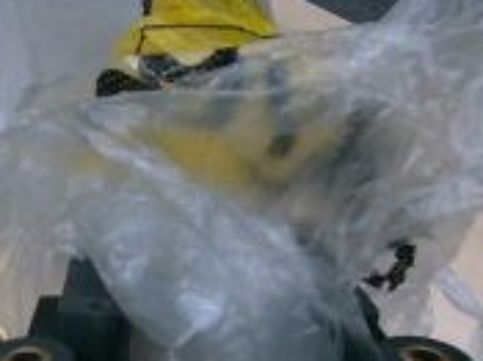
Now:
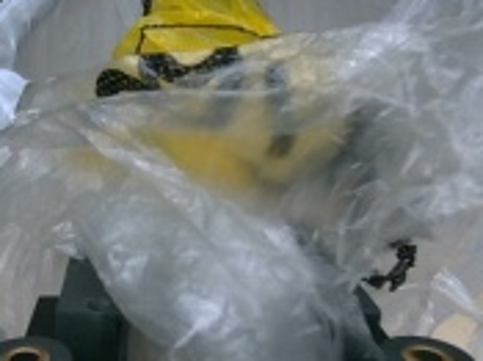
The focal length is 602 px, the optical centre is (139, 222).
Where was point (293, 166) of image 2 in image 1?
moved
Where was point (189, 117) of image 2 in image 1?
moved
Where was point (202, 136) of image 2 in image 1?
moved
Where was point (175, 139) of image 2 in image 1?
moved
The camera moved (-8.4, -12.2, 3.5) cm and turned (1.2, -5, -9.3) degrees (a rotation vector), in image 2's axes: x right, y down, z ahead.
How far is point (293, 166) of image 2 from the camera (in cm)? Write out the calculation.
Same point in image 1: it moved, so can't triangulate
Estimated depth: about 9.5 cm
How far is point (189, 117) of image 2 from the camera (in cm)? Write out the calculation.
Same point in image 1: it moved, so can't triangulate
Estimated depth: about 9.7 cm
